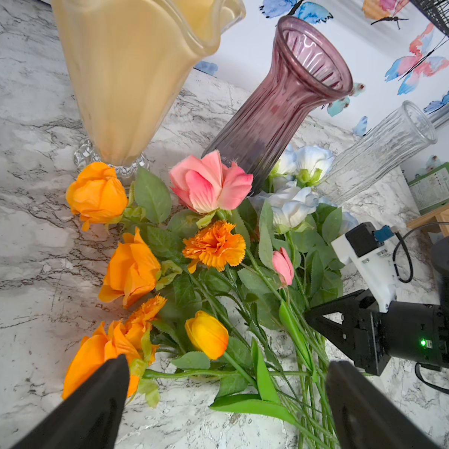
Would sliding the yellow vase at (134, 45) leftward in the image start closing the horizontal gap to the purple vase at (309, 80)?

No

By the rule that equal-sized things look smaller with distance, which of two equal-sized objects at these positions would seem largest, the yellow vase at (134, 45) or the orange marigold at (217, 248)?

The yellow vase

If the image is covered over from the bottom upward, is the purple vase at (309, 80) hidden before the orange marigold?

No

In the image, which direction should the purple vase at (309, 80) be nudged to increase its distance from the orange marigold, right or left?

Right

After rotating the photo 90 degrees counterclockwise, is the yellow vase at (134, 45) lower or higher than the orange marigold?

Lower

